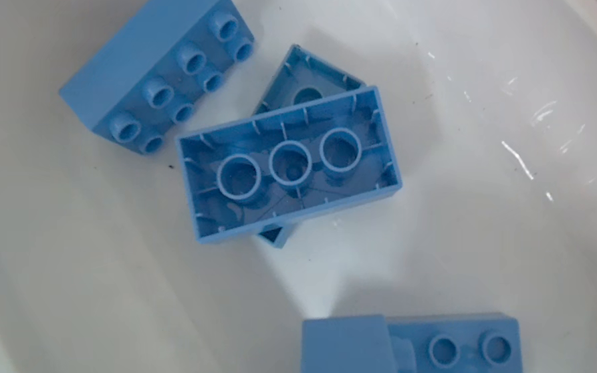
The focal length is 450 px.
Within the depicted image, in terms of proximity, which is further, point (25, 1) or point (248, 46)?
point (248, 46)

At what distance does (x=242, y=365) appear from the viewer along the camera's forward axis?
16.2cm

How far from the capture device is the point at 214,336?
0.165 metres

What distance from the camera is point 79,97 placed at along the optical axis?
15.4 cm

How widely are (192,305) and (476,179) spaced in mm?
110

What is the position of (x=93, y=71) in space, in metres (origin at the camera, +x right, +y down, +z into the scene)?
(-0.063, -0.033, 0.155)

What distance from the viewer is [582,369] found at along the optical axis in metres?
0.135

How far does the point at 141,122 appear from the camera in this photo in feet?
0.540

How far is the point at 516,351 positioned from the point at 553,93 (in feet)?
0.285

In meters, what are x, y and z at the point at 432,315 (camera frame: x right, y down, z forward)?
(0.047, 0.042, 0.151)

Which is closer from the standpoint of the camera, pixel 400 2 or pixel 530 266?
pixel 530 266

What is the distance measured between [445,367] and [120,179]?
129 millimetres

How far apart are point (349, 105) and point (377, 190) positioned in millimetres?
26

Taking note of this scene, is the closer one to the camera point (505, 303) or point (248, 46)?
point (505, 303)

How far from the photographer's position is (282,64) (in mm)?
170

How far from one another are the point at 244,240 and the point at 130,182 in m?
0.046

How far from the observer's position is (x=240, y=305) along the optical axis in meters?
0.166

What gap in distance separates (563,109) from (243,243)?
4.94 inches

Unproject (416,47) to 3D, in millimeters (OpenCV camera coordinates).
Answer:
(46, -50, 169)

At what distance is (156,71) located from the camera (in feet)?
0.504

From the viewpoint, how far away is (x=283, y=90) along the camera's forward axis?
0.173 metres
